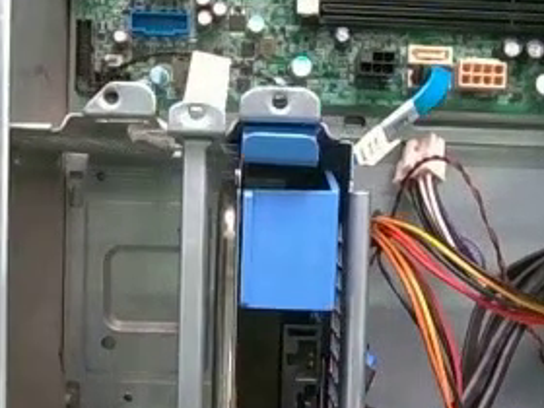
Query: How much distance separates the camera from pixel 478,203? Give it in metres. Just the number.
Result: 0.326
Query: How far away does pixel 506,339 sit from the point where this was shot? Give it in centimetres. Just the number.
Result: 27.4
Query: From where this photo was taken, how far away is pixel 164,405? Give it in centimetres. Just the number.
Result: 32.7
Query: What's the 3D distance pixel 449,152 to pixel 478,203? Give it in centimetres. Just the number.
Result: 2.5
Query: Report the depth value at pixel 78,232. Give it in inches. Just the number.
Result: 12.9
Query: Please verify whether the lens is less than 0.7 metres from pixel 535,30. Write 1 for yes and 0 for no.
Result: 1
